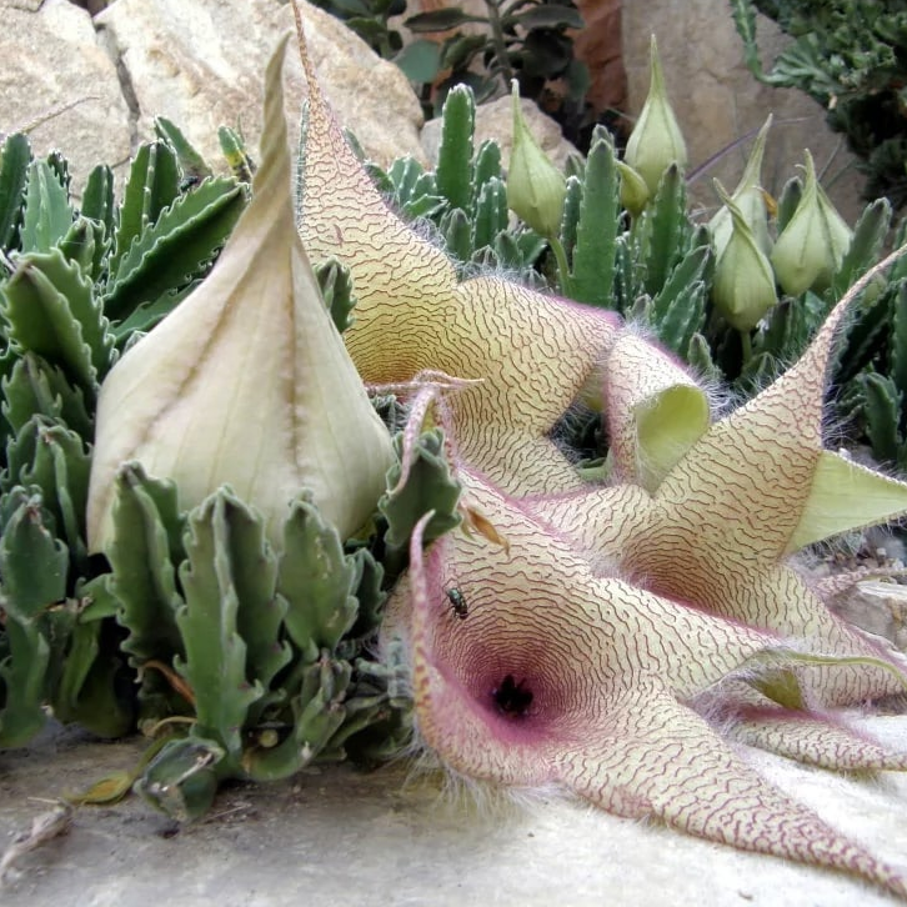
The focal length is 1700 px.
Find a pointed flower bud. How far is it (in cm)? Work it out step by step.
Position in the image: (245, 379)
Opposite edges: (237, 494), (279, 45)
Apparent size = sqrt((279 - 237)^2 + (494 - 45)^2) = 451 px
Actual size ≈ 13.0 cm
Depth = focal length * actual size / apparent size = 1700 * 13.0 / 451 = 49.0 cm
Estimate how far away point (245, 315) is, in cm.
48.7
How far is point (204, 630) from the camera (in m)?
0.470
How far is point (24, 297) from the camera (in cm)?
50.6
